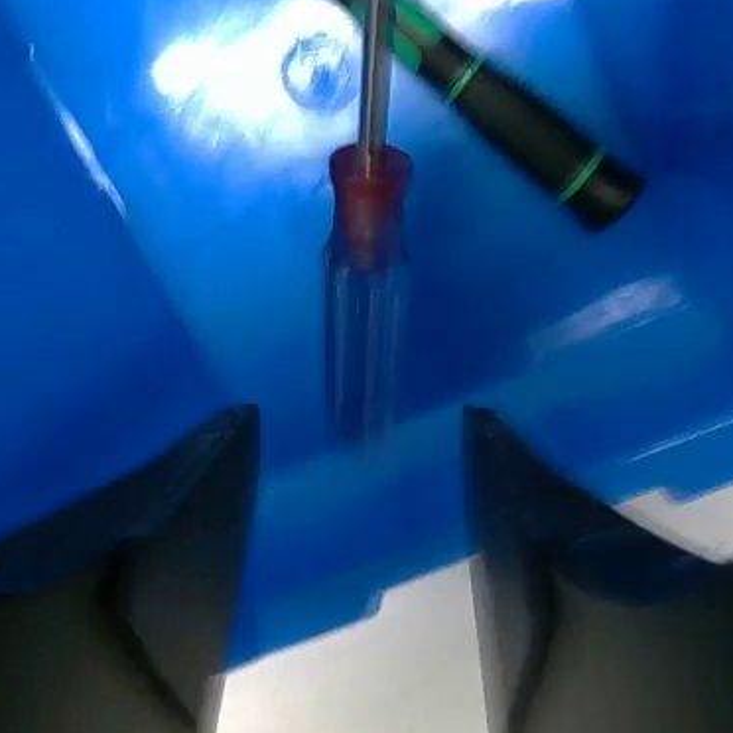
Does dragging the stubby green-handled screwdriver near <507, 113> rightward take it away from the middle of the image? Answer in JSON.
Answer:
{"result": "yes"}
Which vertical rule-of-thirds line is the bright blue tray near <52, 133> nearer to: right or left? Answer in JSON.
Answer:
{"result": "left"}
